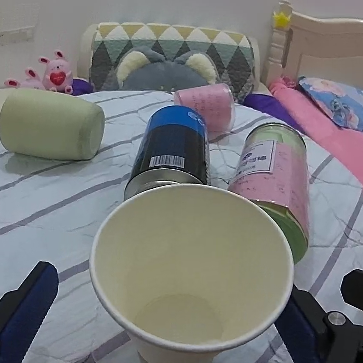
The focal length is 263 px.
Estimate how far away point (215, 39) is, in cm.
92.3
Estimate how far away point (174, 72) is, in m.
0.841
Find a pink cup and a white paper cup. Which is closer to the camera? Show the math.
Pink cup: pixel (206, 107), depth ≈ 30.6 cm
White paper cup: pixel (191, 272), depth ≈ 13.6 cm
Comparison: 13.6 < 30.6
Closer: white paper cup
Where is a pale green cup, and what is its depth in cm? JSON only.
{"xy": [51, 131], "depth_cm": 24.3}
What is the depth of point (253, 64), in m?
0.923
